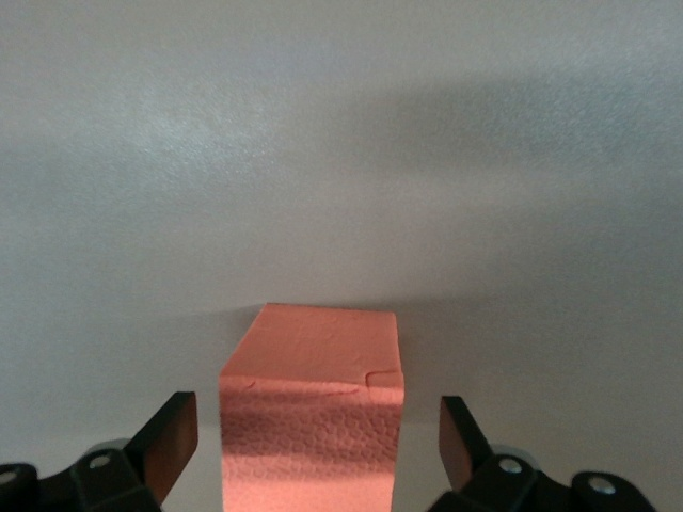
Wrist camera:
To aim the arm at the orange block located at (x=312, y=383), jog it 0 millimeters to the left and 26 millimeters up.
